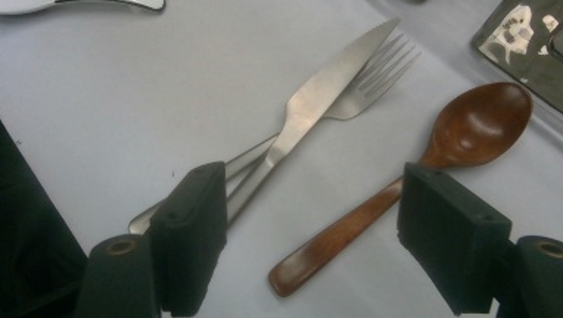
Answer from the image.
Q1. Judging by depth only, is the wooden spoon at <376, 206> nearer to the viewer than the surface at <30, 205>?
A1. yep

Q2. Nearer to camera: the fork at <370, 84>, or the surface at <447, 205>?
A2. surface at <447, 205>

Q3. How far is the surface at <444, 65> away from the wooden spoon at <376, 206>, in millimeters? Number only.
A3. 114

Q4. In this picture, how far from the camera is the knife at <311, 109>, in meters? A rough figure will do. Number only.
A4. 0.19

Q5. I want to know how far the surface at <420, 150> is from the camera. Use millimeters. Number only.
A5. 192

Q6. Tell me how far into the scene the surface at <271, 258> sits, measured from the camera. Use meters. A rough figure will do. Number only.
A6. 0.17

